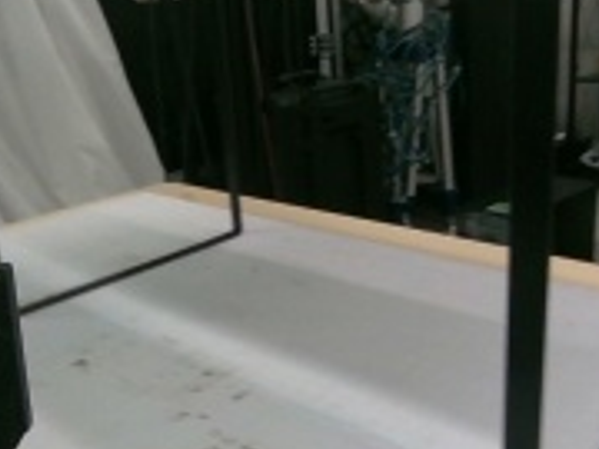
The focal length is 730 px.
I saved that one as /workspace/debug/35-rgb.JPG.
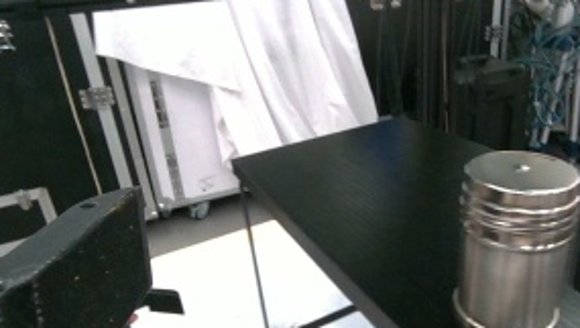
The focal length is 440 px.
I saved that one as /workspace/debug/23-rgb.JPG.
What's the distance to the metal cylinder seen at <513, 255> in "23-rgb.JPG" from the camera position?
0.15 m.
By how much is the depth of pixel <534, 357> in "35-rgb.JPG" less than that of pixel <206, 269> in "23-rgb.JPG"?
0.44 m.
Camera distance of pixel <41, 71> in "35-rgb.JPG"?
1.96 m.
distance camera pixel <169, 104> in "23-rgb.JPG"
1.91 m.
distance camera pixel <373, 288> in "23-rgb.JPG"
0.23 m.
